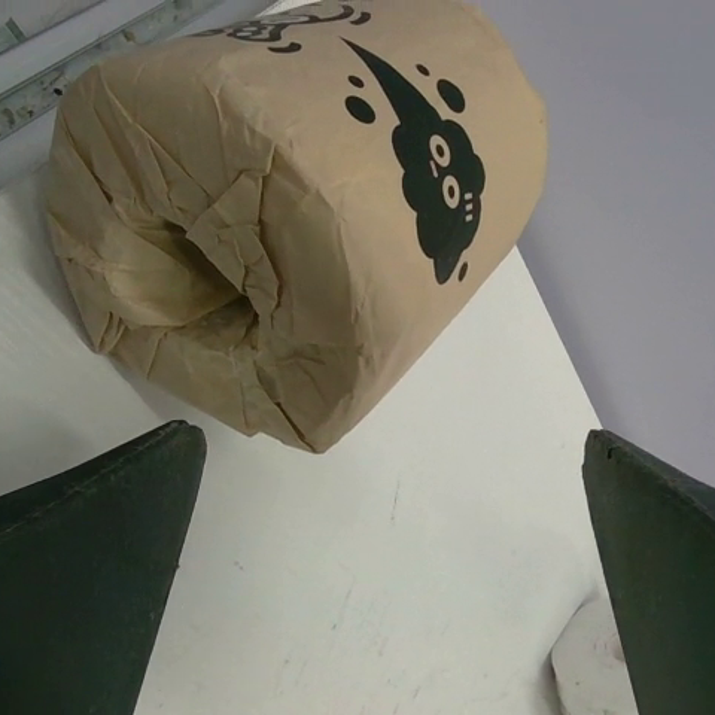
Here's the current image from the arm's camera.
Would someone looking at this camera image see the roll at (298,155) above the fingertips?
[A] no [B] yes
B

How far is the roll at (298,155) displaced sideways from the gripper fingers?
1.7 centimeters to the left

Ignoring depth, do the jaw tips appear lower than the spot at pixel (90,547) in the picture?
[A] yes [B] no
B

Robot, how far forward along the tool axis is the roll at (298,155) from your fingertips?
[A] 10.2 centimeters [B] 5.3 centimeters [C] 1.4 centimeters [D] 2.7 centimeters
D

